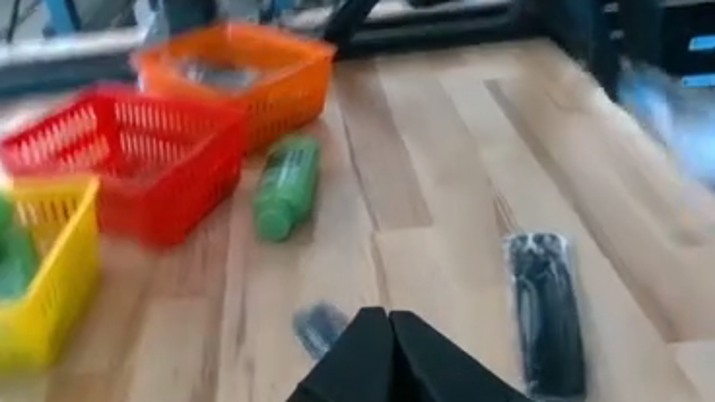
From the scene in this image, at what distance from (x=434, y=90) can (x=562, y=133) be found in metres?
0.136

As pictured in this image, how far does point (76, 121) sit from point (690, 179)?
0.453 meters

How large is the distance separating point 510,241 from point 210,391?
19.9cm

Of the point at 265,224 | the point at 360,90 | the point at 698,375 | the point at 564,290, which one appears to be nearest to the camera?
the point at 698,375

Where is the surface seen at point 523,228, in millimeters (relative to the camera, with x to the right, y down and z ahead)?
(104, 18, 403)

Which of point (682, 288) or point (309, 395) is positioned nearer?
point (309, 395)

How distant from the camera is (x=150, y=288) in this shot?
1.221 feet

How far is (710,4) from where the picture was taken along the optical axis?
27.42 inches

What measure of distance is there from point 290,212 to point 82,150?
0.662ft

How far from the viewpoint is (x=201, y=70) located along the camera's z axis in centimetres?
55.4

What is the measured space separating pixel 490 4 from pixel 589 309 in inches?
18.93

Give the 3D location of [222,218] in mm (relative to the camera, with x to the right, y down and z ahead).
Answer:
(-94, 12, 433)

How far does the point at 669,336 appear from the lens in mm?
317

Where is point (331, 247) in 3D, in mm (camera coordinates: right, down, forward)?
(-17, 30, 397)

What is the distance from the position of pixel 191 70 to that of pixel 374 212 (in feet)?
0.751

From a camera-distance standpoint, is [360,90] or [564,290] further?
[360,90]

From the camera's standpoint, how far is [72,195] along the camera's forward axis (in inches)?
14.57

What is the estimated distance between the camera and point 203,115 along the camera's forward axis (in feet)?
1.521

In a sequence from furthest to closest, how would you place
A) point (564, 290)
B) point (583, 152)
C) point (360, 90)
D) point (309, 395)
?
point (360, 90) > point (583, 152) > point (564, 290) > point (309, 395)

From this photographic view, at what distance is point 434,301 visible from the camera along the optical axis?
0.348 m

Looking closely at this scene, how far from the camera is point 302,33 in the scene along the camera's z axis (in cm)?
69.3

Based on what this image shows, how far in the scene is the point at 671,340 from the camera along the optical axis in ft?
1.031
